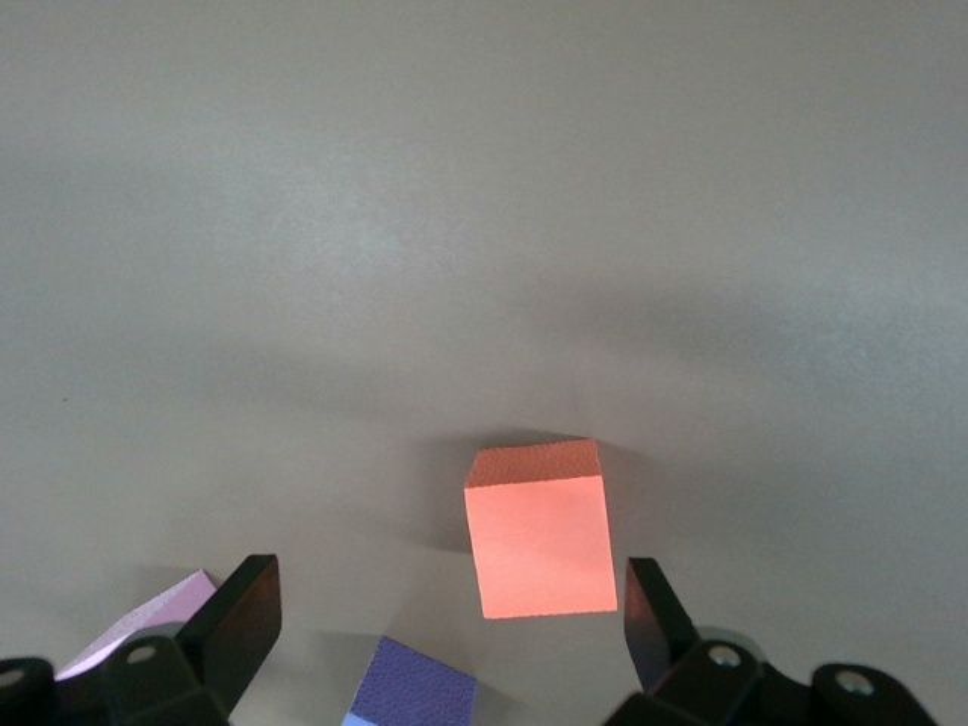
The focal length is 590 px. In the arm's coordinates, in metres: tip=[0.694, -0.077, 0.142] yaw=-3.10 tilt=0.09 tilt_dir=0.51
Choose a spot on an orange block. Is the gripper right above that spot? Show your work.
Orange block: pixel (533, 498)
Where the gripper would land: (480, 487)
Offset right in the picture ≈ 0.022 m
Offset up in the picture ≈ -0.004 m
Picture right, in the arm's axes = (cos(yaw), sin(yaw)) = (cos(-3.10), sin(-3.10)) = (-0.999, -0.042)
Picture up, in the arm's axes = (-sin(yaw), cos(yaw)) = (0.042, -0.999)
Move = offset right * picture right + offset up * picture up = 0.022 * (-0.999, -0.042) + (-0.004) * (0.042, -0.999) = (-0.022, 0.003) m
New position = tip + move = (0.694, -0.077) + (-0.022, 0.003) = (0.672, -0.074) m
Distance to move = sqrt((-0.022)^2 + 0.003^2) = 0.022 m
Lined up (within 0.02 m)? 0.022 >= 0.02, so no
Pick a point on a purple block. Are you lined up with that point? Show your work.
Purple block: pixel (409, 688)
Where the gripper would land: (480, 487)
Offset right in the picture ≈ -0.044 m
Offset up in the picture ≈ -0.122 m
Picture right, in the arm's axes = (cos(yaw), sin(yaw)) = (cos(-3.10), sin(-3.10)) = (-0.999, -0.042)
Picture up, in the arm's axes = (-sin(yaw), cos(yaw)) = (0.042, -0.999)
Move = offset right * picture right + offset up * picture up = -0.044 * (-0.999, -0.042) + (-0.122) * (0.042, -0.999) = (0.039, 0.124) m
New position = tip + move = (0.694, -0.077) + (0.039, 0.124) = (0.733, 0.047) m
Distance to move = sqrt(0.039^2 + 0.124^2) = 0.130 m
Lined up (within 0.02 m)? 0.130 >= 0.02, so no
